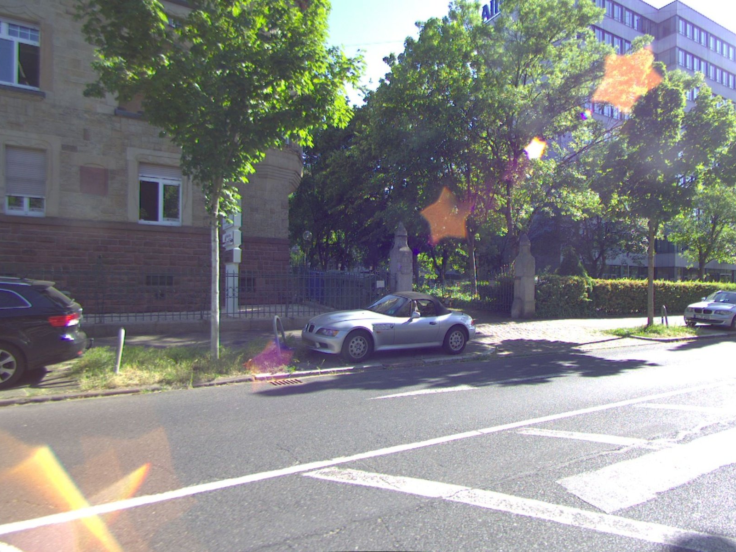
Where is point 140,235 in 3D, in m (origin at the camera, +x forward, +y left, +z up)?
(14.81, 7.29, 1.26)

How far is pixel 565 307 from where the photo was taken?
19027 millimetres

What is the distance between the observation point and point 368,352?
30.6ft

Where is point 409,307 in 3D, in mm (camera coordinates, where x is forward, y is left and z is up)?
(9340, -865, -639)

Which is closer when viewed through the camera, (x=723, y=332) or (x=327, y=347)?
(x=327, y=347)

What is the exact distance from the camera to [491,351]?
33.6 feet

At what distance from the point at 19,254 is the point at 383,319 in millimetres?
11242

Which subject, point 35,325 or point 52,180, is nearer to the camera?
point 35,325

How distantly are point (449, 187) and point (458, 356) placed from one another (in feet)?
43.5

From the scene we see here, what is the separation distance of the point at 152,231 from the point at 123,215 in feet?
3.03

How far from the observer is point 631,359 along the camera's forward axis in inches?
362

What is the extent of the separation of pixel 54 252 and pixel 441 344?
11723 mm

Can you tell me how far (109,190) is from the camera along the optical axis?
47.2 ft

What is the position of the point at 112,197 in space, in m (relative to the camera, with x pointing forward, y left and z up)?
(14.48, 7.99, 2.36)

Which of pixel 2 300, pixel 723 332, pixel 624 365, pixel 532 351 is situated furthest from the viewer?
pixel 723 332

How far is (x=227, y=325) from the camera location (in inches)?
473

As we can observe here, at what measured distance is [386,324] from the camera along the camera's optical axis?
9.11 metres

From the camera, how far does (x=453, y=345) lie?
9959 millimetres

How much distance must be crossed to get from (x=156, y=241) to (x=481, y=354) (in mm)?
11076

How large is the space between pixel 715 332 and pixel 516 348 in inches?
377

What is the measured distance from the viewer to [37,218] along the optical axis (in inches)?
533

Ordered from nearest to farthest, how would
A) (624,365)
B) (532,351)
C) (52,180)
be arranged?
(624,365) → (532,351) → (52,180)

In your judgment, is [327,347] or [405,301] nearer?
[327,347]
